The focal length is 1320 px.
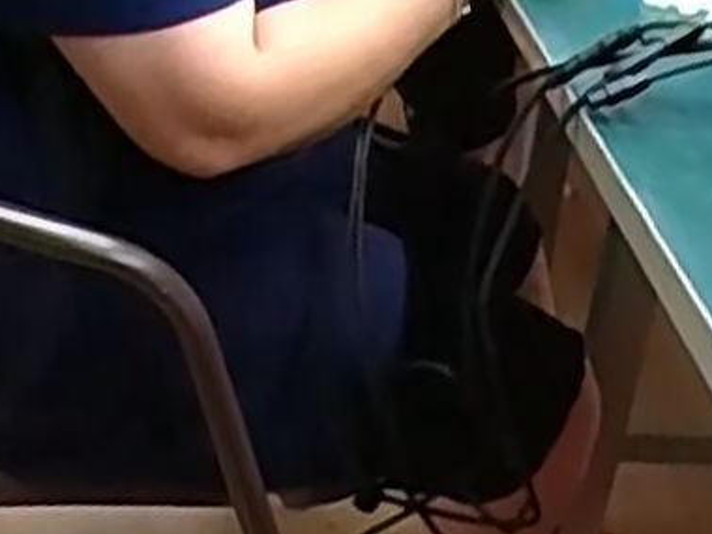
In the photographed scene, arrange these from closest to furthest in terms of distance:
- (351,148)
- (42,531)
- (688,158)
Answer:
1. (688,158)
2. (351,148)
3. (42,531)

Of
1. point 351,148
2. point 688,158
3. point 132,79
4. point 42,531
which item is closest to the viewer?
point 688,158

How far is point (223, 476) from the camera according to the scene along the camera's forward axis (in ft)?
3.141

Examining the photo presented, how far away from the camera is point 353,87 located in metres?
0.826

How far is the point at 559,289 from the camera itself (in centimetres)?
132.6

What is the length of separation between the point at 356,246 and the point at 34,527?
0.701 m

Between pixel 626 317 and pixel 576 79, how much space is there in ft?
1.120

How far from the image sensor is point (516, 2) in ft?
3.130

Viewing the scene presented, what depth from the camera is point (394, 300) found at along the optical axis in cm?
98.5

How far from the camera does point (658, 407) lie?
145.3cm

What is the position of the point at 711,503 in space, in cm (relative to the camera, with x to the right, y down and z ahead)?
(40.6, 27.0, 150.1)

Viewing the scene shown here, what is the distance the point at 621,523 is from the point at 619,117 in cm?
92.8

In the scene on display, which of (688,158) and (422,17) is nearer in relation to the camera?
(688,158)

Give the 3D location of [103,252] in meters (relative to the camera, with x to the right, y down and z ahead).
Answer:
(-0.153, -0.009, 0.803)

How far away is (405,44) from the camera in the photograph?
0.825 metres

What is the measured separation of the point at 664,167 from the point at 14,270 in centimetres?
40.5

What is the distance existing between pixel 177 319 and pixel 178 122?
13.9 cm

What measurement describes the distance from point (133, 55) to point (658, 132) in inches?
11.79

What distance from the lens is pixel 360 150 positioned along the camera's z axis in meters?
0.903

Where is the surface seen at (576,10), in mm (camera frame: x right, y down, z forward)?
(168, -196, 1004)

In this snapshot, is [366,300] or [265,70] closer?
[265,70]

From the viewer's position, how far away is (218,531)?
146.8cm

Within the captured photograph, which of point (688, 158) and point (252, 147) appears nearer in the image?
point (688, 158)
